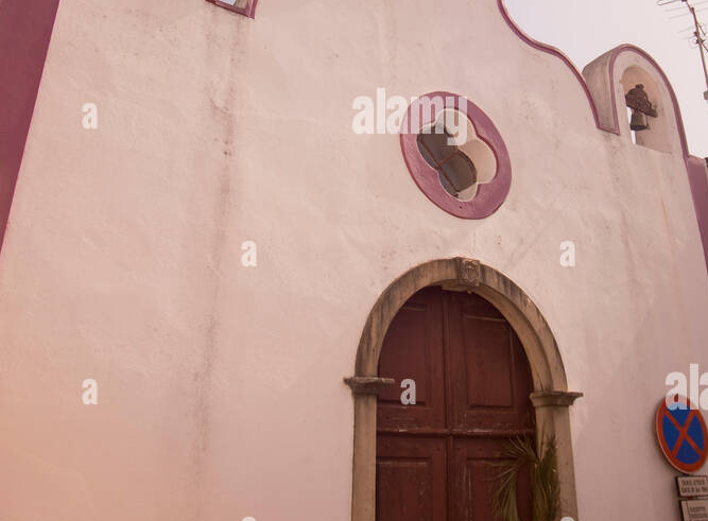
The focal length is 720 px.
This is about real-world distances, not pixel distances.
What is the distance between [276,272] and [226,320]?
526 mm

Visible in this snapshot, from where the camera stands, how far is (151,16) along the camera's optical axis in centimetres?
545

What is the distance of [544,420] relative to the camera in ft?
20.9

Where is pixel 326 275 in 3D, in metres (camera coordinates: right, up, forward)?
(-0.20, -0.10, 5.65)

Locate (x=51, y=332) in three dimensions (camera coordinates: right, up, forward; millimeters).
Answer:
(-1810, -413, 4606)

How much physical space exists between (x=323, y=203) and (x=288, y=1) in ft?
6.05

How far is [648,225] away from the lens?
24.9 ft

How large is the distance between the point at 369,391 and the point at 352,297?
71 centimetres

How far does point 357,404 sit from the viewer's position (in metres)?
5.50

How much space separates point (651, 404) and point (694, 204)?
258 centimetres

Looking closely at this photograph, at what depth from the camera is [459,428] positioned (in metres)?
6.15

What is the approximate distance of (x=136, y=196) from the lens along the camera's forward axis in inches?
199

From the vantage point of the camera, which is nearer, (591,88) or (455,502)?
(455,502)

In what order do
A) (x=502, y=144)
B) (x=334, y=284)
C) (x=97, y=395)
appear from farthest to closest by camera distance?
(x=502, y=144) → (x=334, y=284) → (x=97, y=395)

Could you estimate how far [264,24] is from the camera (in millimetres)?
5923

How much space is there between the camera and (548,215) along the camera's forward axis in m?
6.96

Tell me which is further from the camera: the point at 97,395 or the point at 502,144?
the point at 502,144

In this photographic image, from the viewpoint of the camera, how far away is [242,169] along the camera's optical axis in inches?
216

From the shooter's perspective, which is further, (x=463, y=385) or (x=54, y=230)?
(x=463, y=385)

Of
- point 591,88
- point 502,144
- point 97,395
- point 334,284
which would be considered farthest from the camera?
point 591,88

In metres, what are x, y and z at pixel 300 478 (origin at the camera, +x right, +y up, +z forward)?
(-0.34, -1.46, 5.20)

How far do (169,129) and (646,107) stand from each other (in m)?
6.01

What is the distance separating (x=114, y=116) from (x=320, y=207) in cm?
166
